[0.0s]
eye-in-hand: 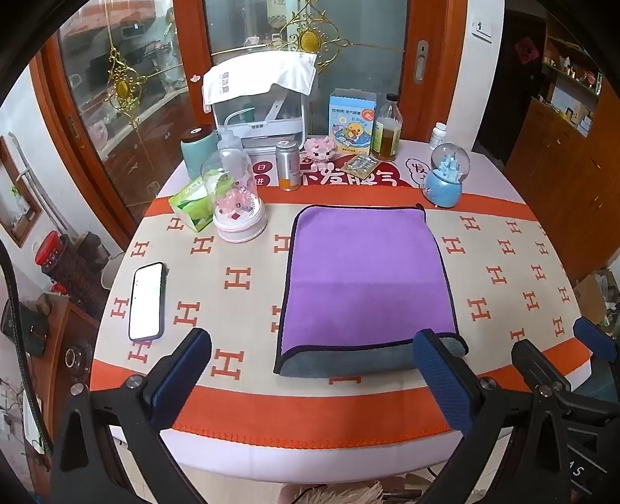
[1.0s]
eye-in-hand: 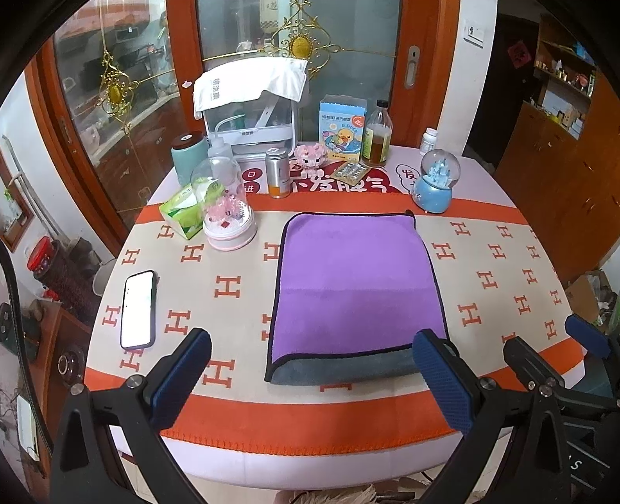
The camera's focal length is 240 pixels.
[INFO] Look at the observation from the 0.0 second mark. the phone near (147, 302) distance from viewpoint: 364 mm
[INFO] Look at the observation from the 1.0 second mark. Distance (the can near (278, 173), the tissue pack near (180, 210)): 222 mm
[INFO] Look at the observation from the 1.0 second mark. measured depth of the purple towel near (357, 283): 403 mm
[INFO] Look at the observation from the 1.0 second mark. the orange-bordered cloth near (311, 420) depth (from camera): 268 mm
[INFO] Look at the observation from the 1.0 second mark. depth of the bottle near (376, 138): 579 mm
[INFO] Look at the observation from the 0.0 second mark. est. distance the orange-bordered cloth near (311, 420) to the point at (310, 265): 251 mm
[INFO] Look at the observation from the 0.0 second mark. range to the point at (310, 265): 415 mm
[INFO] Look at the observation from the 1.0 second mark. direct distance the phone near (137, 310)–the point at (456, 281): 611 mm
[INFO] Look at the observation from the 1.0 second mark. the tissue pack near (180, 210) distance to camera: 434 mm
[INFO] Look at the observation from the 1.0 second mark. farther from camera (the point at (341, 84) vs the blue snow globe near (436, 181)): the point at (341, 84)
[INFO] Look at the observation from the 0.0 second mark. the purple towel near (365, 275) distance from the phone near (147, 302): 400 mm
